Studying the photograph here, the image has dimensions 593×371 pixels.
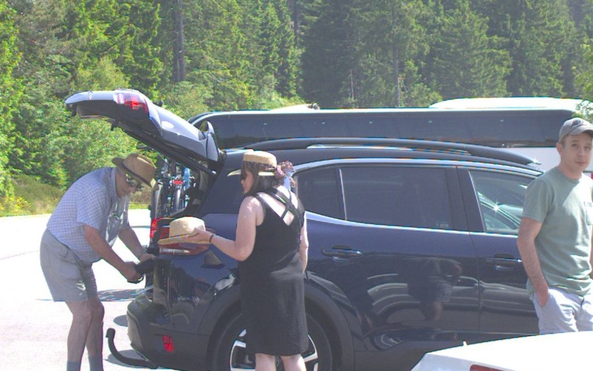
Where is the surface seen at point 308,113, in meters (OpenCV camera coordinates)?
(0.34, -2.10, 53.66)

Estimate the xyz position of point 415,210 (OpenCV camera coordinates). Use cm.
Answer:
(78, 17, 1196)

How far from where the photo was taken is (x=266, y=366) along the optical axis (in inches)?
392

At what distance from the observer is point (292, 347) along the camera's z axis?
393 inches

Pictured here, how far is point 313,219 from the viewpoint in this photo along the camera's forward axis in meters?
10.0

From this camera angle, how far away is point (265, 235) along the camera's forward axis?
390 inches

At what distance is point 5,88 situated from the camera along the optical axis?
78731 millimetres

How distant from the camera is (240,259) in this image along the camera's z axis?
9.90m

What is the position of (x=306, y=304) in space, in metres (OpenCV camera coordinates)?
(0.05, 0.65, 10.00)

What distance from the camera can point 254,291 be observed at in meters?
9.96

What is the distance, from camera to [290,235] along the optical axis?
9926 millimetres

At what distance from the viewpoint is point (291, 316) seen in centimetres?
997
